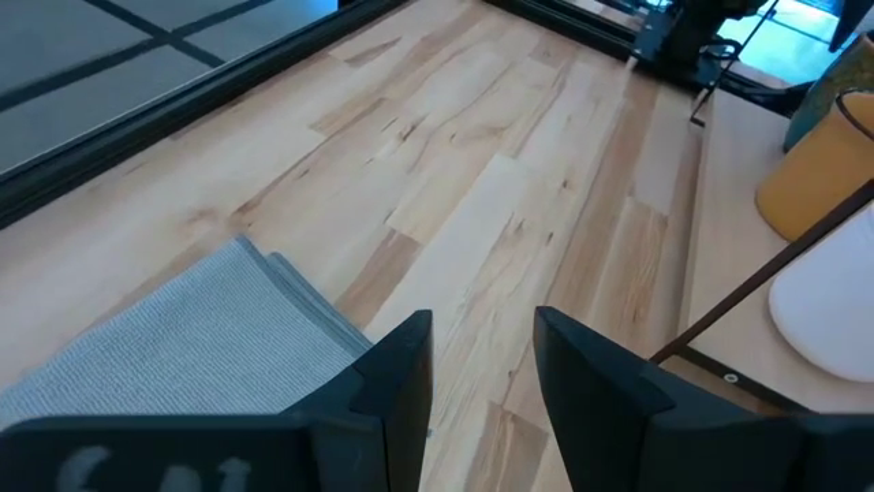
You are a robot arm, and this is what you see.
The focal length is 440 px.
Is the fingertip distance to the grey cloth at column 213, row 349 shorter than 8.6 cm? (Y/N) -> N
